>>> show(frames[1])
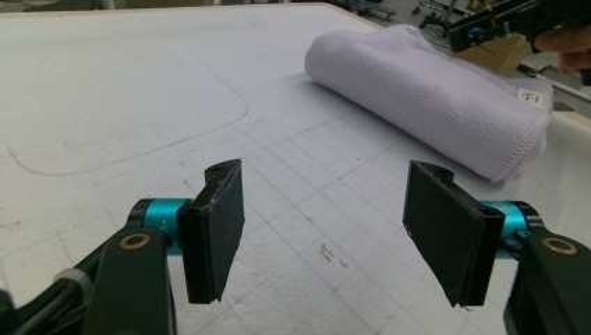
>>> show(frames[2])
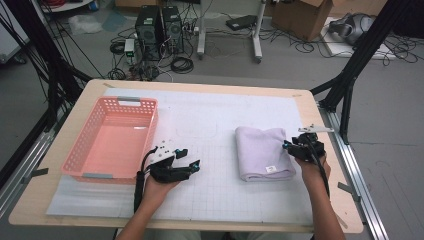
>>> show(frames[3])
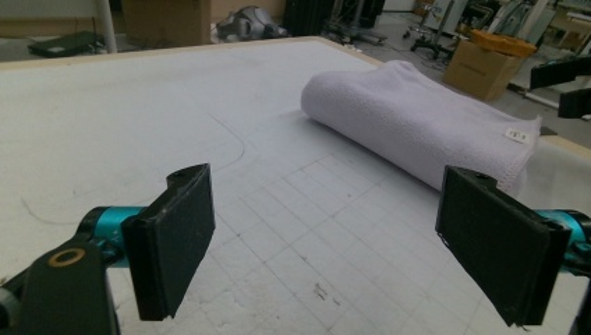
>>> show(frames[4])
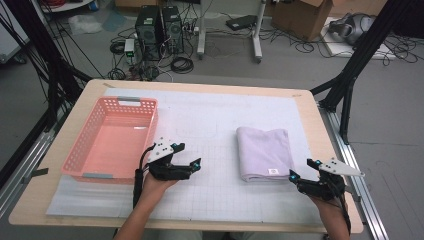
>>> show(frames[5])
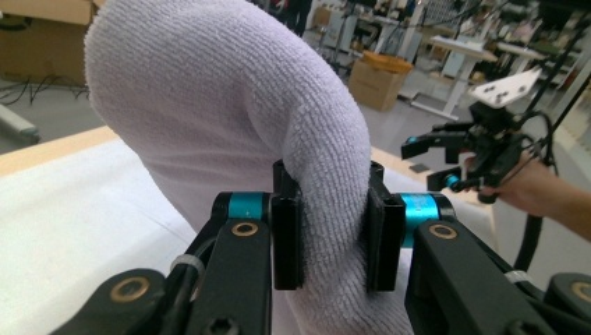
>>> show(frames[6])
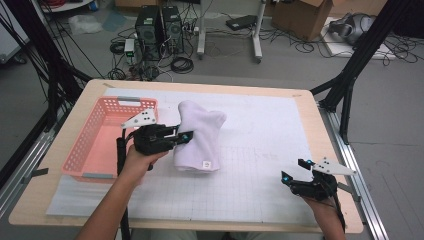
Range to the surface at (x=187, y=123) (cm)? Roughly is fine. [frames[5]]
Looking through the camera, the surface at (x=187, y=123) is about 10 cm away.
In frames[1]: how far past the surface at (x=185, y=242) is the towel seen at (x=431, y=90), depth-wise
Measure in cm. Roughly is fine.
The front-to-back separation from the surface at (x=185, y=242) back to the towel seen at (x=431, y=90) is 15 cm.
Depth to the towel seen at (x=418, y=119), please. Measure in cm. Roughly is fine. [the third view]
The camera depth at the towel seen at (x=418, y=119) is 24 cm.
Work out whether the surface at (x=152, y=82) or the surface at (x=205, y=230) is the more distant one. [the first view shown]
Of the surface at (x=152, y=82) and the surface at (x=205, y=230), the one sitting further away is the surface at (x=152, y=82).
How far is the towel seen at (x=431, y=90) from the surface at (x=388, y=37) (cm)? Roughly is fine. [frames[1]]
Between the towel seen at (x=431, y=90) and the surface at (x=388, y=37), the distance is 9 cm.
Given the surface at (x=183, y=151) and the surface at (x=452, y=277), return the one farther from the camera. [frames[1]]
Of the pair the surface at (x=183, y=151) and the surface at (x=452, y=277), the one farther out is the surface at (x=183, y=151).
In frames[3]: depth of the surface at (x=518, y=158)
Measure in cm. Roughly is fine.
Along the camera's viewing axis, the surface at (x=518, y=158) is 21 cm out.
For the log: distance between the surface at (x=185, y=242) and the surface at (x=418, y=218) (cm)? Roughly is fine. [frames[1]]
From the surface at (x=185, y=242) to the surface at (x=418, y=218) it is 7 cm.
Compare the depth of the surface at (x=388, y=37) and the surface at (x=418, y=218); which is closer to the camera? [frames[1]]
Depth-wise, of the surface at (x=388, y=37) and the surface at (x=418, y=218), the nearer is the surface at (x=418, y=218).
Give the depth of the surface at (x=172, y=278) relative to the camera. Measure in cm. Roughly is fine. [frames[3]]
From where the picture was taken, the surface at (x=172, y=278) is about 7 cm away.
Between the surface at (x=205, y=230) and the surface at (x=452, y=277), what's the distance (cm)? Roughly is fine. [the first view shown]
The distance from the surface at (x=205, y=230) to the surface at (x=452, y=277) is 6 cm.
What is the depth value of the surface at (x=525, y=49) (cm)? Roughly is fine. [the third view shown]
The camera is separated from the surface at (x=525, y=49) by 230 cm.
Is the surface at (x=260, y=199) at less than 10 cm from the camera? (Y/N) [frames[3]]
N
